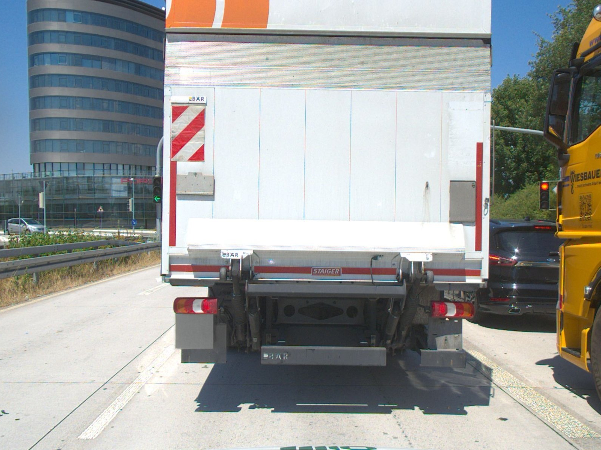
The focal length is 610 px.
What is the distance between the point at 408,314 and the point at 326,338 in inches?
40.2

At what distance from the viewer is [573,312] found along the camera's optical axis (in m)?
5.79

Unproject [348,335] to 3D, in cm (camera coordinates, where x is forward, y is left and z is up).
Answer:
(523, -41, -91)

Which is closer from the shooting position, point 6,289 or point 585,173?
point 585,173

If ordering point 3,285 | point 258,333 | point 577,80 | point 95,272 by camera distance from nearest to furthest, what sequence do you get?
point 258,333 → point 577,80 → point 3,285 → point 95,272

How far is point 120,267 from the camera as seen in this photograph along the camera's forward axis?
18389 millimetres

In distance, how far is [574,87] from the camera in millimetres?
5668

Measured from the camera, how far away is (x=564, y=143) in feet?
18.8

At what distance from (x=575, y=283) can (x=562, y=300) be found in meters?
0.24

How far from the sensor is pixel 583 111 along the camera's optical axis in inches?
225

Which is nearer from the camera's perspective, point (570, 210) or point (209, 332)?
point (209, 332)

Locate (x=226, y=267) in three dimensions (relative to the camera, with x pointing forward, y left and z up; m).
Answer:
(4.67, 0.57, -0.31)

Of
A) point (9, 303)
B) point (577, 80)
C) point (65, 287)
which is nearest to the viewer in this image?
point (577, 80)

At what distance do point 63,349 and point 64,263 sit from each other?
790cm

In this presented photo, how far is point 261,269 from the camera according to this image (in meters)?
4.60

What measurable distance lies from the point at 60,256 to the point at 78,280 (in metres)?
0.83

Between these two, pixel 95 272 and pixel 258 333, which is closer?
pixel 258 333

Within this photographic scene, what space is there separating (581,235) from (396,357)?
2434mm

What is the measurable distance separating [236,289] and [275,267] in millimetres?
2386

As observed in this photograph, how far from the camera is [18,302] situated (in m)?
11.2

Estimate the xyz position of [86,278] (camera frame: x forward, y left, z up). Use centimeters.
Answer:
(1544, 545, -131)

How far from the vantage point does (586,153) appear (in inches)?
219

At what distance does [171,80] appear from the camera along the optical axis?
459cm
